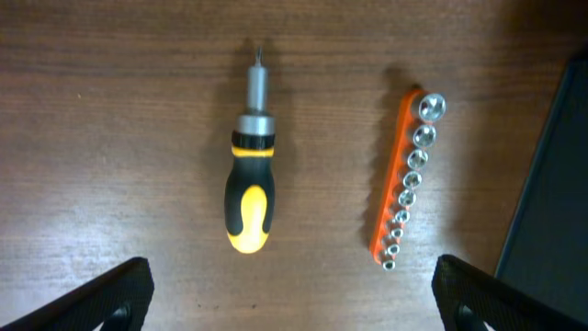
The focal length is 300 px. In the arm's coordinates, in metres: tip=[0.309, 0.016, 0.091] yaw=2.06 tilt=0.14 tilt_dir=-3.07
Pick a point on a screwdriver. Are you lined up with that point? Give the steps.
Screwdriver: pixel (250, 182)
Spot straight below the gripper: (284, 166)
Error right in the picture: about -0.019 m
Error up in the picture: about 0.001 m
Picture right, in the arm's axes = (cos(yaw), sin(yaw)) = (cos(2.06), sin(2.06)) = (-0.470, 0.883)
Picture up, in the arm's axes = (-sin(yaw), cos(yaw)) = (-0.883, -0.470)
Move = error right * picture right + error up * picture up = -0.019 * (-0.470, 0.883) + 0.001 * (-0.883, -0.470) = (0.008, -0.017) m
Target = tip + move = (0.309, 0.016) + (0.008, -0.017) = (0.317, -0.001) m
Length of the move = sqrt(0.008^2 + (-0.017)^2) = 0.019 m
Lined up (within 0.02 m)? 0.019 < 0.02, so yes
